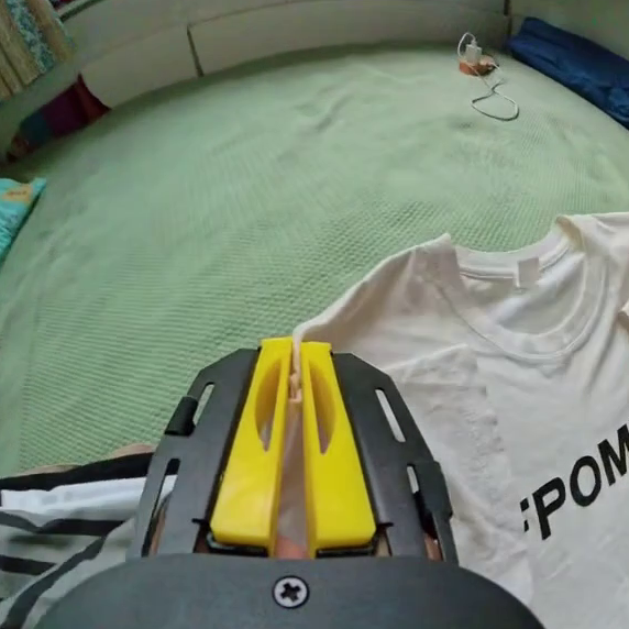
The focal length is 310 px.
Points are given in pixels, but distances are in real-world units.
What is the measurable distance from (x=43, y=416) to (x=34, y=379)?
0.063 m

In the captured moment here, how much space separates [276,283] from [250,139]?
361mm

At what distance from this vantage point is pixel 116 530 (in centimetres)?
14.7

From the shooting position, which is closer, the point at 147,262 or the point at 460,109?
the point at 147,262

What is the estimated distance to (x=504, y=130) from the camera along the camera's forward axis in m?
0.498

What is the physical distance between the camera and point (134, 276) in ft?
1.176

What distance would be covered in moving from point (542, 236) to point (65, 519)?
0.557 meters

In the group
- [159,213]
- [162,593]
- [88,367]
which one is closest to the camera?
[162,593]

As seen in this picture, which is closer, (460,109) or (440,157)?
(440,157)

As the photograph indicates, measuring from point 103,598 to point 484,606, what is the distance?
7.4 centimetres

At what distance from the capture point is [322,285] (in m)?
0.308

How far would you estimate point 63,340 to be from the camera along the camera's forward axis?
1.064 feet

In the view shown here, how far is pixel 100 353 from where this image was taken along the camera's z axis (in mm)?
303

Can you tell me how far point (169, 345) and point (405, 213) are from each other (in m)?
0.309

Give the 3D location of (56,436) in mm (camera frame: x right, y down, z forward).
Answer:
(-291, 126, 253)

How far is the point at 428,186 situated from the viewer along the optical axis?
0.398 metres

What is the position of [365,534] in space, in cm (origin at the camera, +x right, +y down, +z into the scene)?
(1.2, 4.8, 5.7)

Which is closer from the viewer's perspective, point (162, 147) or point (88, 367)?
point (88, 367)

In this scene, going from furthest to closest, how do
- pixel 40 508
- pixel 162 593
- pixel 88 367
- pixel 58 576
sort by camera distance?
pixel 88 367 → pixel 40 508 → pixel 58 576 → pixel 162 593

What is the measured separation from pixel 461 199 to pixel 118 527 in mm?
501

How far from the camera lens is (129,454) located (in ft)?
0.688

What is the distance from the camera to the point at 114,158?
1.896 ft

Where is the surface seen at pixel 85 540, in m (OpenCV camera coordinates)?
(-0.157, 0.148, 0.135)
